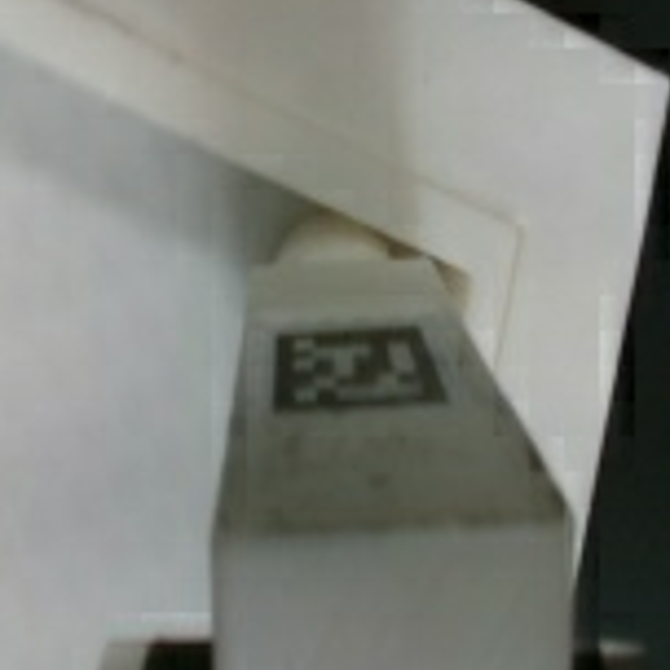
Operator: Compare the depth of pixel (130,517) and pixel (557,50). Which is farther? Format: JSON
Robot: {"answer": "pixel (130,517)"}
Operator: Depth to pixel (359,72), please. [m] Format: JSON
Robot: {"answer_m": 0.116}
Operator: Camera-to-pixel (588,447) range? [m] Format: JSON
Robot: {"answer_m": 0.126}
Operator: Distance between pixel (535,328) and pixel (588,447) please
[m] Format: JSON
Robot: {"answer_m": 0.016}
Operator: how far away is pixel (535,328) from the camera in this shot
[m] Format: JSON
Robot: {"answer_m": 0.123}
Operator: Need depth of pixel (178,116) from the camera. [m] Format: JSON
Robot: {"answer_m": 0.116}
